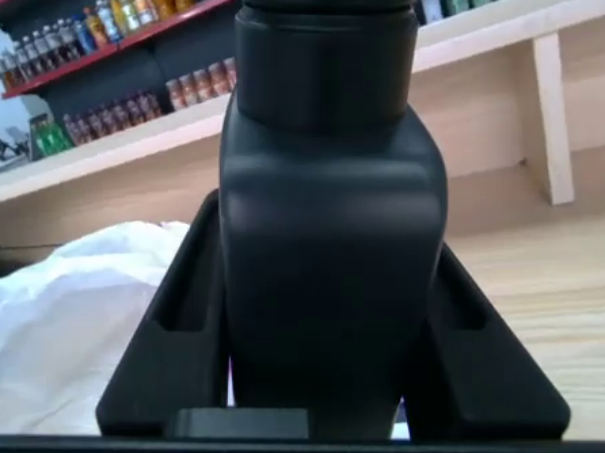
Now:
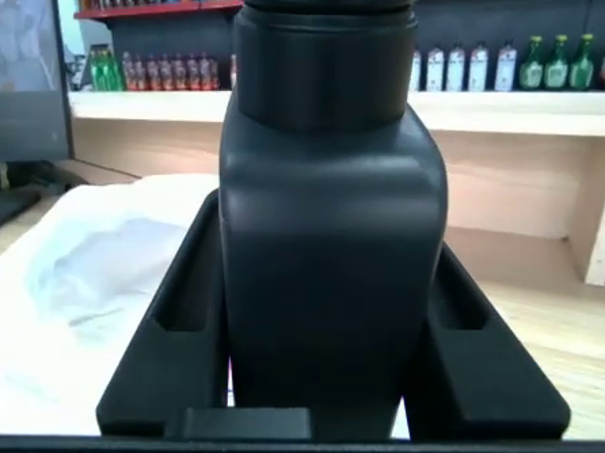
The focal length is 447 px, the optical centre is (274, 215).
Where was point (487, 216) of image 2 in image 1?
hidden
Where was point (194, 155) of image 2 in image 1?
[132, 200]
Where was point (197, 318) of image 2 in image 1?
on the gripper
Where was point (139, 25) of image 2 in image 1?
[69, 84]
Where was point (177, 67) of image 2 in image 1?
[117, 112]
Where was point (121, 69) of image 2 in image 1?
[66, 133]
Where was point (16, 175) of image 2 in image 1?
out of view
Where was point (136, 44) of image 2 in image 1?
[72, 103]
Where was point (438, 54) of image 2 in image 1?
hidden
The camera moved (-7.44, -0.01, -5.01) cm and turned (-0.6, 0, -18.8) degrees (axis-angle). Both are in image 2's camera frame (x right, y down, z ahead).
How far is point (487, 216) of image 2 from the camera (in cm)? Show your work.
Match in image 1: hidden, so can't triangulate
Depth ≈ 57.6 cm
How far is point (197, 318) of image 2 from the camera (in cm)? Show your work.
Match in image 1: it moves with the camera, so can't triangulate
Depth ≈ 8.7 cm
